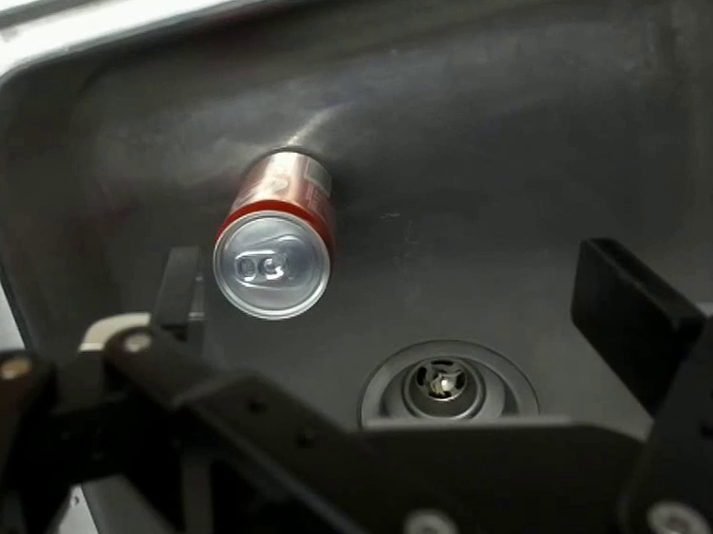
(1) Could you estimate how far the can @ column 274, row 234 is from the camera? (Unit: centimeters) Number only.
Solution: 31.4
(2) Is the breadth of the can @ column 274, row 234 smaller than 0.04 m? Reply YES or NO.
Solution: NO.
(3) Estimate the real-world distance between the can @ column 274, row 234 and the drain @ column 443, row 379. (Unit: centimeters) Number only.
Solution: 19.8
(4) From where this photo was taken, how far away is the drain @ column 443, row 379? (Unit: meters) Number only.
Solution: 0.443
